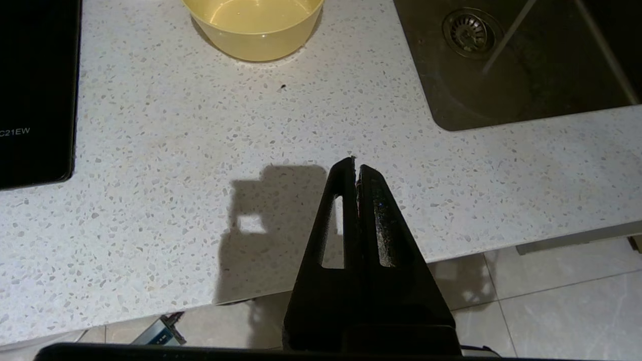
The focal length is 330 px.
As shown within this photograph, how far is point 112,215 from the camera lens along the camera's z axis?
237 millimetres

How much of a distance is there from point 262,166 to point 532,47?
60.9 centimetres

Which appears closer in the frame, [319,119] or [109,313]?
[109,313]

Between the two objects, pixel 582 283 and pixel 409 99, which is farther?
pixel 582 283

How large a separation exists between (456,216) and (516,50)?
1.672 ft

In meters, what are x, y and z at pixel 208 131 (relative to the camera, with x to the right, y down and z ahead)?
(-0.091, -0.040, 0.263)

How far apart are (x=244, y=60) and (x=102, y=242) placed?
18.3cm

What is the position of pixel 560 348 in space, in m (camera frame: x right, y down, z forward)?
(0.756, 0.529, 1.014)

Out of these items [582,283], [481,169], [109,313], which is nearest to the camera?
[109,313]

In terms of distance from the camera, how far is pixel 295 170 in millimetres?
257

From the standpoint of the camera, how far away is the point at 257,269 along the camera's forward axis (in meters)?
0.231

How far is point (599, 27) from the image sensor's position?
24.19 inches

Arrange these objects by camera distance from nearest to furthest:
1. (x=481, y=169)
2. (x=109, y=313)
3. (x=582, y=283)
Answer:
1. (x=109, y=313)
2. (x=481, y=169)
3. (x=582, y=283)

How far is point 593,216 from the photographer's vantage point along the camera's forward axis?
0.851 ft

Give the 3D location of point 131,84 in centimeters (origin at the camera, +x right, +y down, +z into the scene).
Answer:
(-15.9, -8.0, 27.3)

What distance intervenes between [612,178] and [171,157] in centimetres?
36.1

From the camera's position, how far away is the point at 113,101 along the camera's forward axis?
0.875ft

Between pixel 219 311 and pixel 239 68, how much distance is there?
826mm

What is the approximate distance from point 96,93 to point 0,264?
0.142m

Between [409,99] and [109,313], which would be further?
[409,99]

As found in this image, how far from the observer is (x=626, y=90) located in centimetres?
57.3

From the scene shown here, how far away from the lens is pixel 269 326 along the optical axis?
3.051 feet

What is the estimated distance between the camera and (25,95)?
0.258 m
